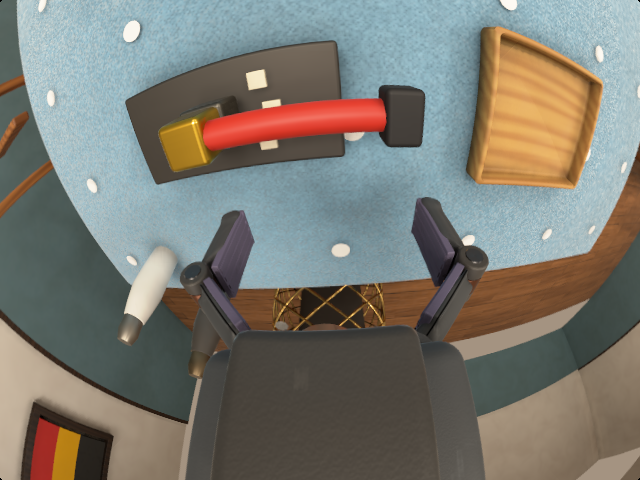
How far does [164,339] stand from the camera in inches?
71.88

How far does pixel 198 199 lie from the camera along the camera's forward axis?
285 mm

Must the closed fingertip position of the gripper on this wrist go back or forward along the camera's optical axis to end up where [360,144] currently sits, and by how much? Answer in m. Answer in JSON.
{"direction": "forward", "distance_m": 0.103}

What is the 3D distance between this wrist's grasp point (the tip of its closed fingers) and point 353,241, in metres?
0.200

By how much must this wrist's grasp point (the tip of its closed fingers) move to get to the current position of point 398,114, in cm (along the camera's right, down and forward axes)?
(3.9, -6.0, -1.6)

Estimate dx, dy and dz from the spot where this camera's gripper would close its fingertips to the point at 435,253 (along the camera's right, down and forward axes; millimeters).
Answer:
(48, 18, -33)

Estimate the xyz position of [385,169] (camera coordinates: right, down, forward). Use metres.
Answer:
(0.074, -0.080, 0.257)

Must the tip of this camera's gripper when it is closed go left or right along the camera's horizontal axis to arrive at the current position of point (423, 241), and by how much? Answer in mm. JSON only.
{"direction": "right", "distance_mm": 48}

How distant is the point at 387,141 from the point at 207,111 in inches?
4.75

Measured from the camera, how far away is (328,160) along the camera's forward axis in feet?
0.828

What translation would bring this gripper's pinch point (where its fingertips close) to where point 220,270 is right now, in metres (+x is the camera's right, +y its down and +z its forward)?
(-0.051, 0.025, -0.035)

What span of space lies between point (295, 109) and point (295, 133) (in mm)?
15

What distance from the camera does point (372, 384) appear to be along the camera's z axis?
2.9 centimetres

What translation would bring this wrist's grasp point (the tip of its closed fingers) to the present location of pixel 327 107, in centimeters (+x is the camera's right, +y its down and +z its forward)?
(-0.2, -6.5, -1.2)

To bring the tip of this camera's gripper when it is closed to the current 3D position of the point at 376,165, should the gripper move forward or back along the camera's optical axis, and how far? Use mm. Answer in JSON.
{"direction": "forward", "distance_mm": 119}

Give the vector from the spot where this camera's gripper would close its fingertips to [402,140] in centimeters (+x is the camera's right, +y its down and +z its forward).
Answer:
(4.4, -4.8, -0.5)

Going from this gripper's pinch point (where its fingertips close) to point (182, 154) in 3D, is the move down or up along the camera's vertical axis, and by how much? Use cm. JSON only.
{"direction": "up", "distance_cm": 4.5}

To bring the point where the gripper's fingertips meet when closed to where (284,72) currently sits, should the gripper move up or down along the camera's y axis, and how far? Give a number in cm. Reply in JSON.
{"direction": "up", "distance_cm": 12.6}

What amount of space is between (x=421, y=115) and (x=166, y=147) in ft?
0.538

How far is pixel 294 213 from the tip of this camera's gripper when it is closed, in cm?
17.1
